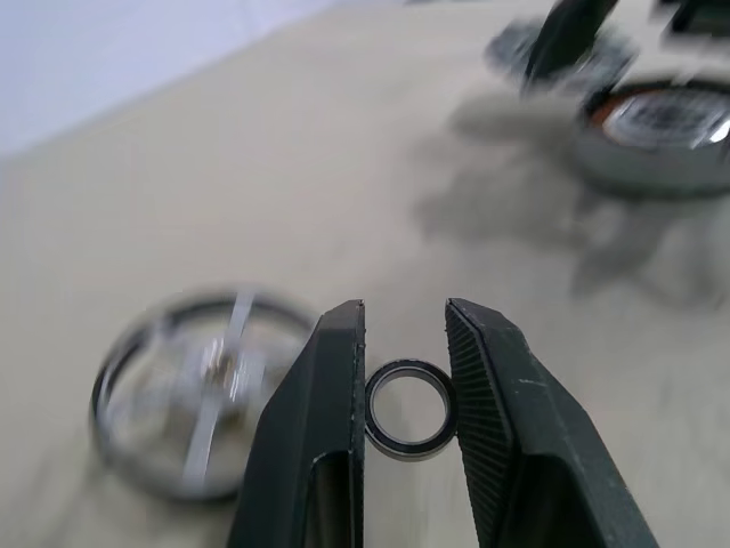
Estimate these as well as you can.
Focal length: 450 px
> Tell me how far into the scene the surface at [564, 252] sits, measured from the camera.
20.9 cm
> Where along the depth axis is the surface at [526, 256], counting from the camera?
21.2 cm
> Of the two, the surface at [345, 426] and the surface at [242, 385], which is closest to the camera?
the surface at [345, 426]
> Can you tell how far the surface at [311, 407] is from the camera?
6.5 cm
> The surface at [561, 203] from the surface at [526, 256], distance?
4.7 cm
